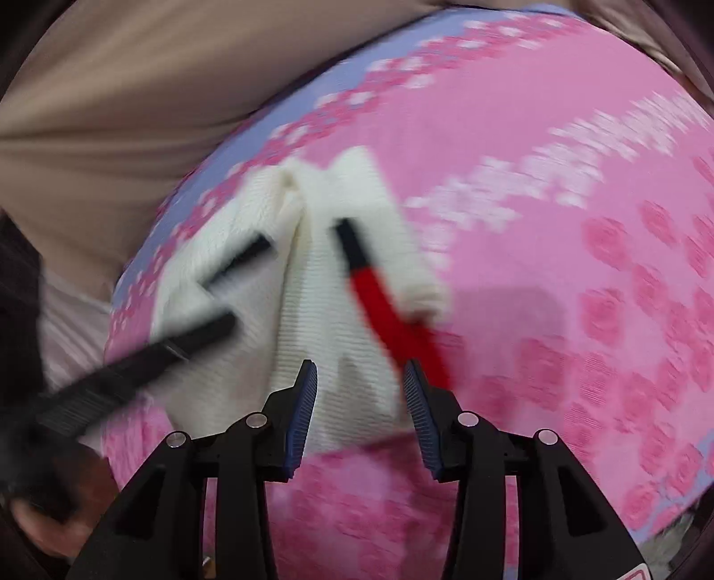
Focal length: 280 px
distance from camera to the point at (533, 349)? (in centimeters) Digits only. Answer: 13.0
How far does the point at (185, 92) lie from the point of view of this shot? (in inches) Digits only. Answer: 14.0
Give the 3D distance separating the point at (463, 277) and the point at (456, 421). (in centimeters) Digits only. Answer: 10.8
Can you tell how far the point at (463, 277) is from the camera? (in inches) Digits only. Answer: 6.5
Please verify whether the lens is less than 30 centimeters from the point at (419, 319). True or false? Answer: True
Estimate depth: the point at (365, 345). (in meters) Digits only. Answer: 0.173
